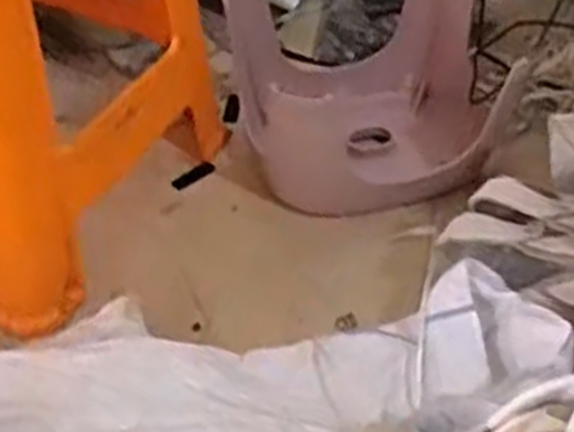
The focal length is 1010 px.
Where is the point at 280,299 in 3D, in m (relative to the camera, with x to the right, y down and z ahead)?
(-0.007, 0.084, 1.021)

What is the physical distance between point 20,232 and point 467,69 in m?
0.583

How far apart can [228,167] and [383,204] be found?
0.180 metres

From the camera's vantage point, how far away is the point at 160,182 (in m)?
1.111

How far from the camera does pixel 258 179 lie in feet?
3.692

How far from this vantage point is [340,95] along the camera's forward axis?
1.190 m

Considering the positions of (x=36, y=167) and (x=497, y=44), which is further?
(x=497, y=44)

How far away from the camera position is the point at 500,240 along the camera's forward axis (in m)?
0.910

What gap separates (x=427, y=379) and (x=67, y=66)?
25.30 inches

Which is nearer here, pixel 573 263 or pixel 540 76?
pixel 573 263

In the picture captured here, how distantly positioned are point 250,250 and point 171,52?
0.724 ft

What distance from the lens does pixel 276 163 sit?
106.6 centimetres

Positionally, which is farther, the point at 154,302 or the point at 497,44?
the point at 497,44

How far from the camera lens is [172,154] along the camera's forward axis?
44.19 inches

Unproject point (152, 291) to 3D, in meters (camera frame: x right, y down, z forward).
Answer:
(-0.135, 0.076, 1.023)

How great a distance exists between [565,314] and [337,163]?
305 mm

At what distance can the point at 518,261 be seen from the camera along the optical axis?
904 mm

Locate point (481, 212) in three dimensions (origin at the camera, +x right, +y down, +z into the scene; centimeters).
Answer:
(18.7, -0.4, 96.1)

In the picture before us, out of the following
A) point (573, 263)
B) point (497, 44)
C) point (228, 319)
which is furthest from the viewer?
point (497, 44)

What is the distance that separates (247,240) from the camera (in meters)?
1.074

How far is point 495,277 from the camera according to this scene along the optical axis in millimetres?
899

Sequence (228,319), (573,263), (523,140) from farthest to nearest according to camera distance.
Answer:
(523,140)
(228,319)
(573,263)

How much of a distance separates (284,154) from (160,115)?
0.445 ft
